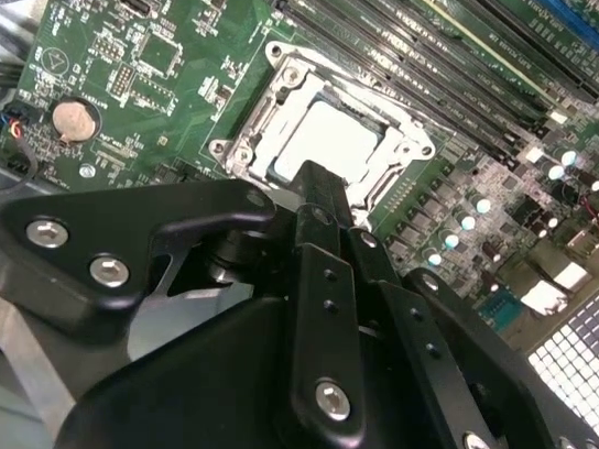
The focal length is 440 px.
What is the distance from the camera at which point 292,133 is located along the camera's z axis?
21.9 centimetres

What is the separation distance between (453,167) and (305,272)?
6.84 inches

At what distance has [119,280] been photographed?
0.234 feet

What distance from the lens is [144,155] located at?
8.89 inches

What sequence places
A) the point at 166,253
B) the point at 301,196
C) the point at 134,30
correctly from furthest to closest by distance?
the point at 134,30
the point at 301,196
the point at 166,253

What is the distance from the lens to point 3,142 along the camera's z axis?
0.709 ft

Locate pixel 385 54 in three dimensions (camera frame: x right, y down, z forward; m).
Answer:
(0.041, -0.082, 0.207)

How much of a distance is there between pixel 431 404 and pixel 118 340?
5.3 cm

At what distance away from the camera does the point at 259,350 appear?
0.078 m

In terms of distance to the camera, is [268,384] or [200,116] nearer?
[268,384]

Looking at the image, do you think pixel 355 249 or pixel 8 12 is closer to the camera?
pixel 355 249

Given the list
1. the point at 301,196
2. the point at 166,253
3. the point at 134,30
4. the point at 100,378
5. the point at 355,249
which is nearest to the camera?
the point at 100,378

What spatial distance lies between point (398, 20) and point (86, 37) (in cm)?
14.5

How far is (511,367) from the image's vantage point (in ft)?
0.330

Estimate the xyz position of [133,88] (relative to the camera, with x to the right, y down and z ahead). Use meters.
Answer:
(-0.081, -0.067, 0.209)

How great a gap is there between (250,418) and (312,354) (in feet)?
0.046

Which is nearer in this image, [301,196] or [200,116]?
[301,196]

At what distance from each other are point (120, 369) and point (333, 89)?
17.7 centimetres

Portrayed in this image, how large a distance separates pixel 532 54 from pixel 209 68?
0.156 m

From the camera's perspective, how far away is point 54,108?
21.0 cm

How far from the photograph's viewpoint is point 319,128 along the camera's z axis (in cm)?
21.7

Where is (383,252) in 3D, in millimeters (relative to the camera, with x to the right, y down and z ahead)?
(24, 8, 128)

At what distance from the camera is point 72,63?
0.201 metres
